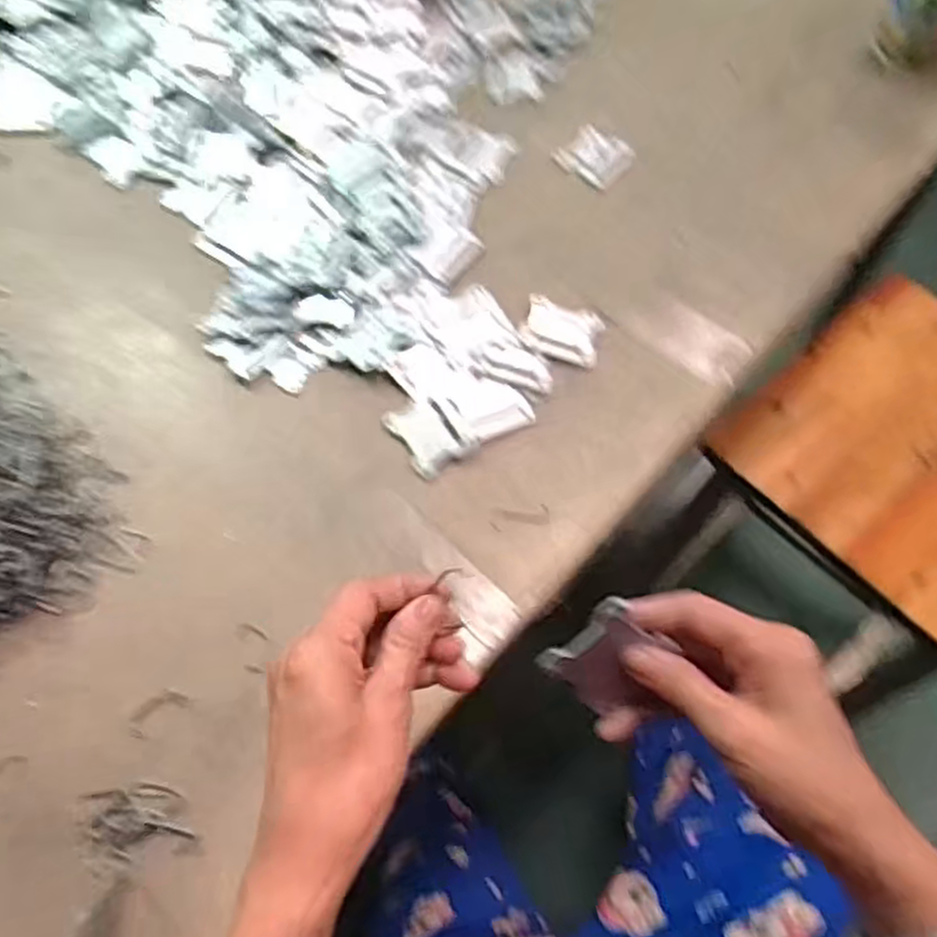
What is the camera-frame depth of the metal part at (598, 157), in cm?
63.0
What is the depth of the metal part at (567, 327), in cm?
55.3
